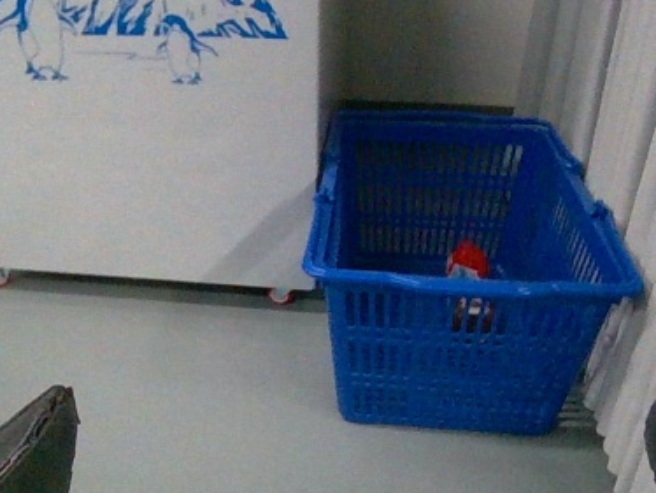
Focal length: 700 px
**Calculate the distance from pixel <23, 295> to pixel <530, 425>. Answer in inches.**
29.1 in

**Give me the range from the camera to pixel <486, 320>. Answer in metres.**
0.752 m

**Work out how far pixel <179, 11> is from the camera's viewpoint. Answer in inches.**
30.8 in

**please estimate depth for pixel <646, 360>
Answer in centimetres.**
69.6 cm

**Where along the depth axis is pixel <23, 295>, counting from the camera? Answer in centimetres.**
103.4 cm

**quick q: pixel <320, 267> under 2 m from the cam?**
yes

